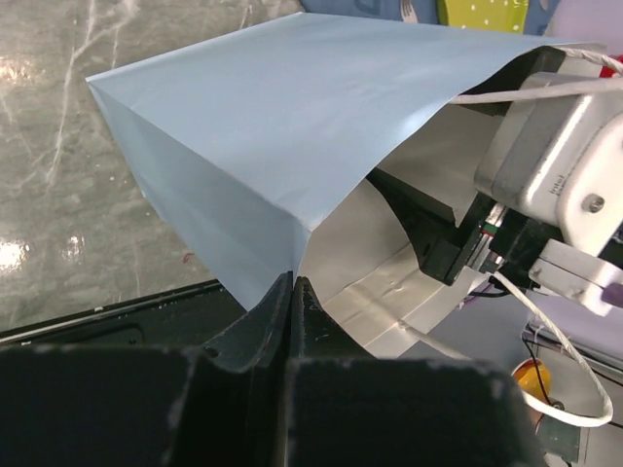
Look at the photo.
Query: how far away is the spot at x=400, y=443 from the camera in this shot
A) 1.1 in
B) 0.4 in
C) 0.6 in
Result: A
Query: Compare the spot at x=347, y=211 with the spot at x=167, y=17: which one is closer to the camera?
A) the spot at x=347, y=211
B) the spot at x=167, y=17
Result: A
Query: Which of the spot at x=47, y=63 or the spot at x=184, y=342 is the shorter distance from the camera?
A) the spot at x=47, y=63
B) the spot at x=184, y=342
Result: A
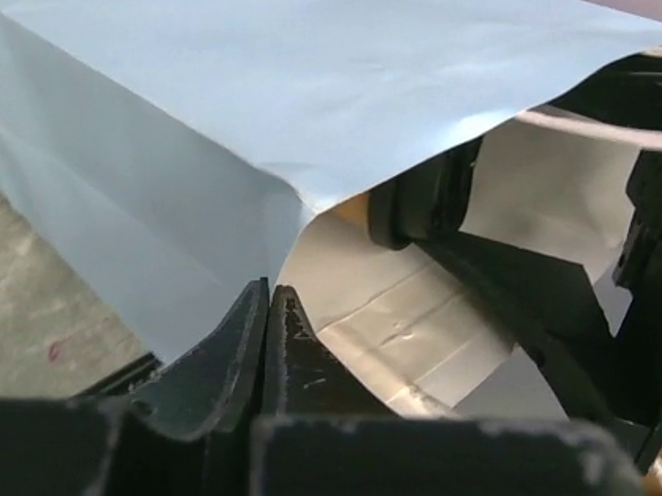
Query: how far away is the spot at x=402, y=287 from the camera in this shot
A) 10.7 in
B) 17.8 in
Result: A
Query: Compare the spot at x=345, y=274 with the spot at x=260, y=299: which one is closer to the camera?
A) the spot at x=260, y=299
B) the spot at x=345, y=274
Result: A
Query: Which of the spot at x=628, y=440 or the spot at x=358, y=219 is the shorter distance from the camera?
A) the spot at x=358, y=219
B) the spot at x=628, y=440
Result: B
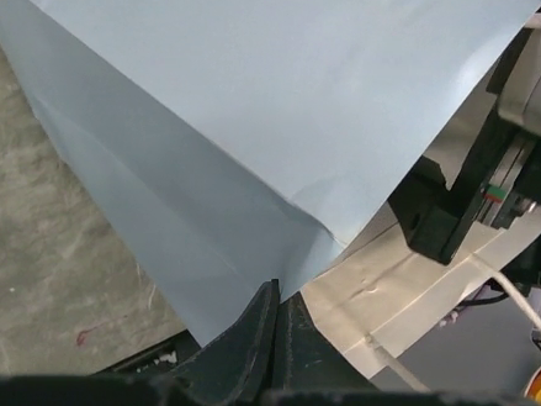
Query: how far away is the spot at x=56, y=177 from the camera in this shot
A) 2.8 in
B) 13.5 in
C) 1.3 in
D) 6.2 in
Result: B
Query: Compare the spot at x=286, y=293 with the spot at x=72, y=353: which one is closer to the camera?
A) the spot at x=72, y=353
B) the spot at x=286, y=293
Result: B
Query: Which of the spot at x=456, y=228 or the spot at x=410, y=270 is the shorter distance from the camera?
A) the spot at x=456, y=228
B) the spot at x=410, y=270
Result: A
